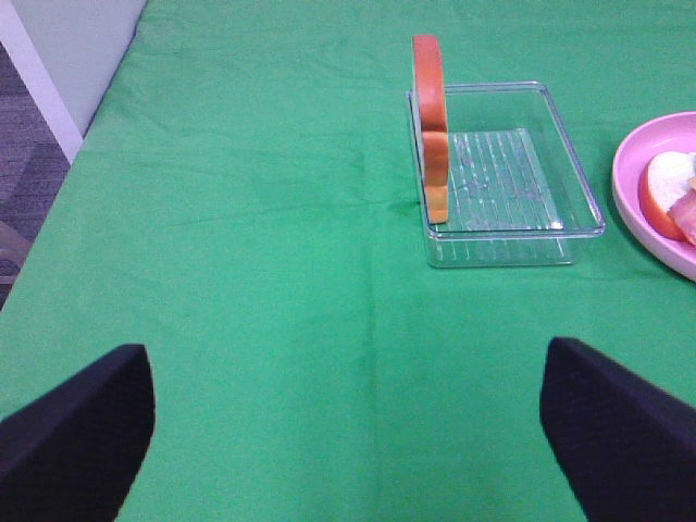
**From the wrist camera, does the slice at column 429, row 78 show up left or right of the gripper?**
right

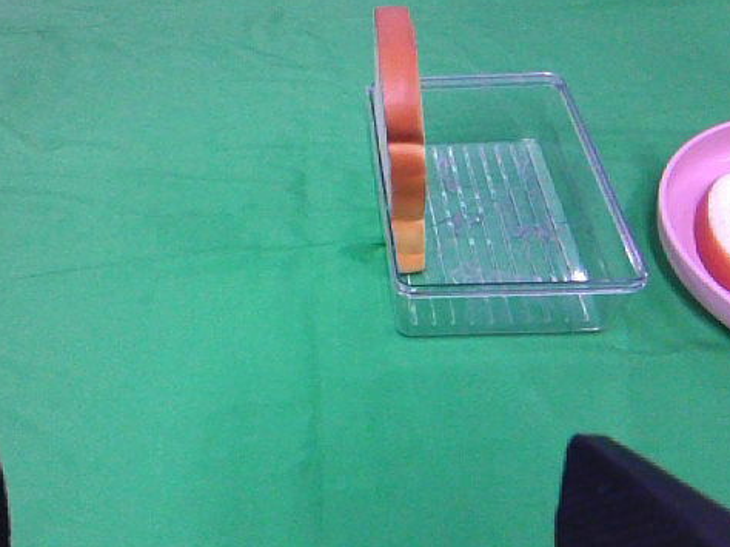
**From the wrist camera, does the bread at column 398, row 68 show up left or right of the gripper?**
right

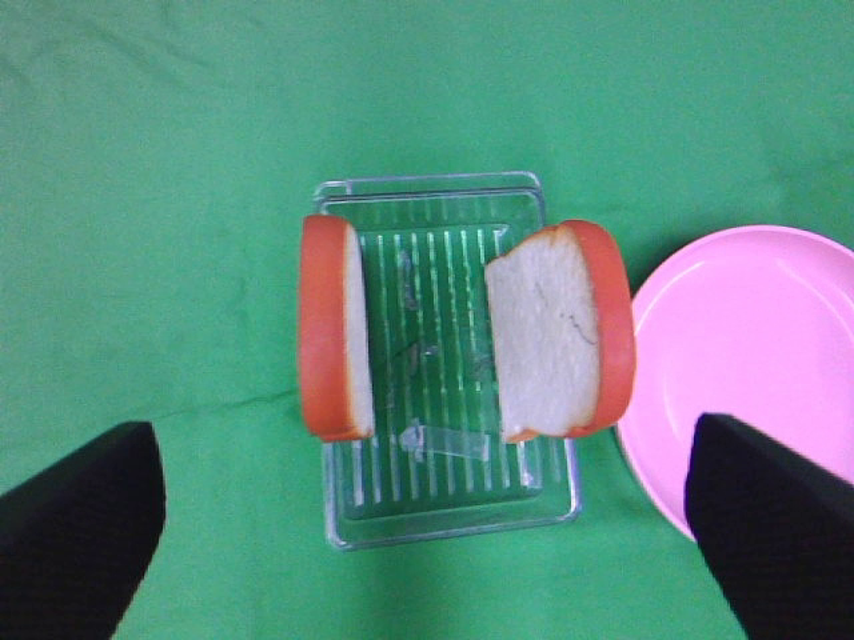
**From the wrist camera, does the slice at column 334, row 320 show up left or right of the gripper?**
left

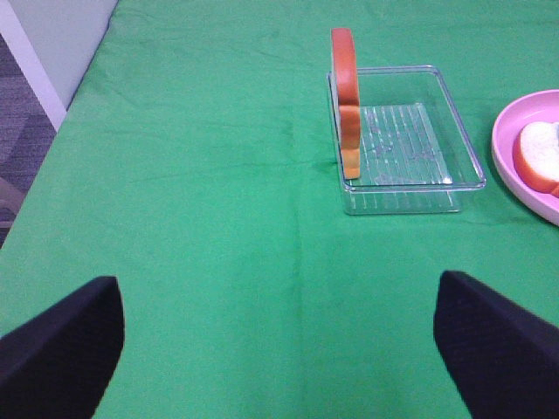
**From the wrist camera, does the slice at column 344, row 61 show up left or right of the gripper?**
right

